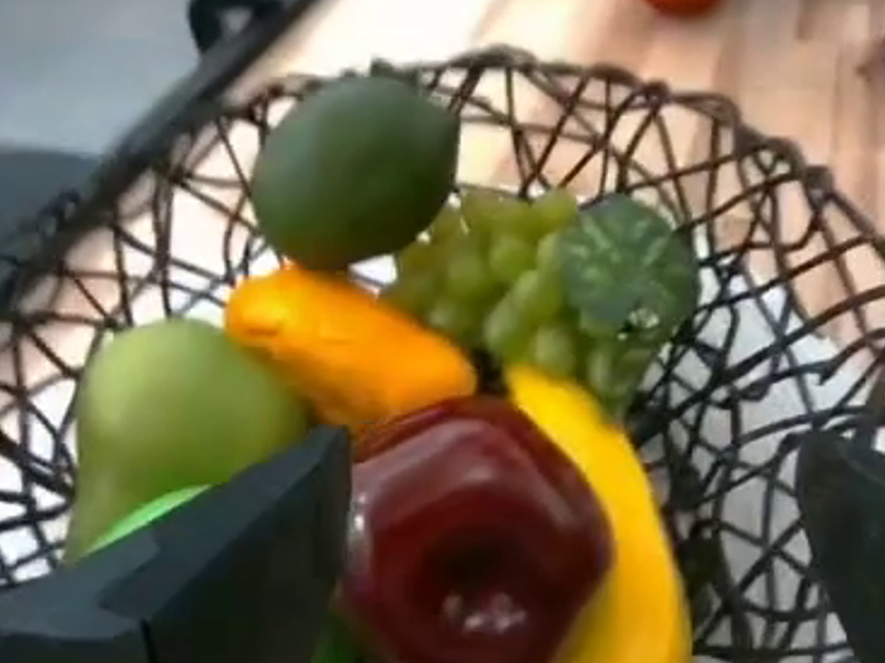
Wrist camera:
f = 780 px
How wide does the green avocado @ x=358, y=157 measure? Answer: around 0.065 metres
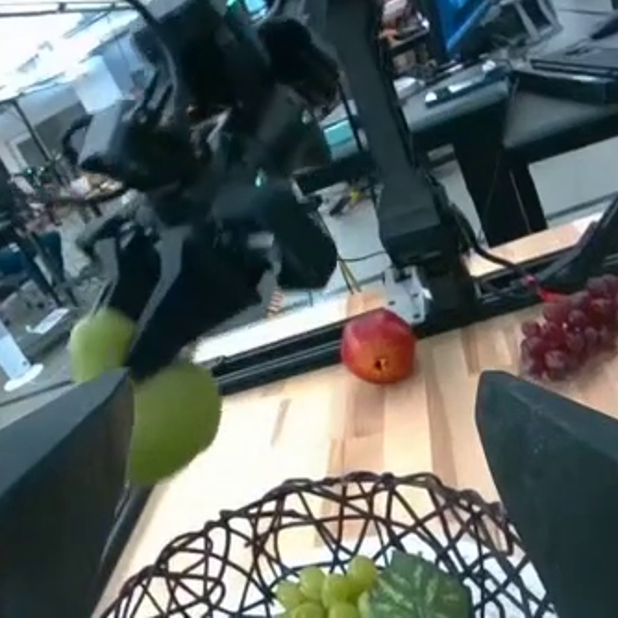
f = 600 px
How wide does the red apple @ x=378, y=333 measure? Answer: around 0.074 metres
